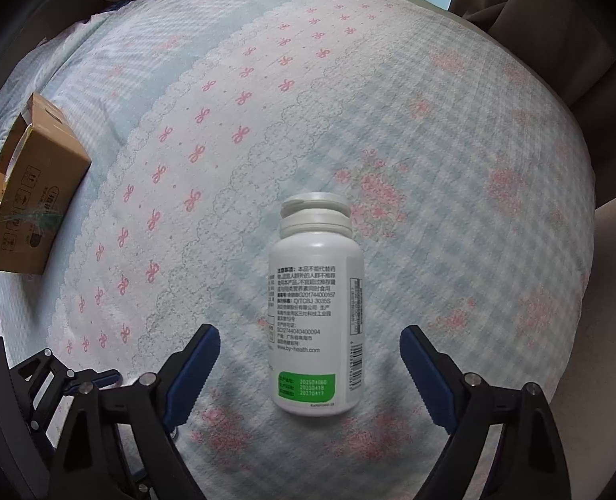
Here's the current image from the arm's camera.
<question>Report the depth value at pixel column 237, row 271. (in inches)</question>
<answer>It's roughly 6.0 inches from the lens.</answer>
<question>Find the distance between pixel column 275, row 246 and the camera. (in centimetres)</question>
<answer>Maybe 12.0 centimetres.</answer>
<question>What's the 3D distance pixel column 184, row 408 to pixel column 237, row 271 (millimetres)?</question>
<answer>Roughly 96 millimetres.</answer>
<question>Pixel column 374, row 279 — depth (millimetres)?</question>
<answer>Roughly 143 millimetres from the viewpoint.</answer>
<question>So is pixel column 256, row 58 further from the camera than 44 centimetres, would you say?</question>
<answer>no</answer>
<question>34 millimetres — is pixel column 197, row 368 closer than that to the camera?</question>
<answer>no</answer>
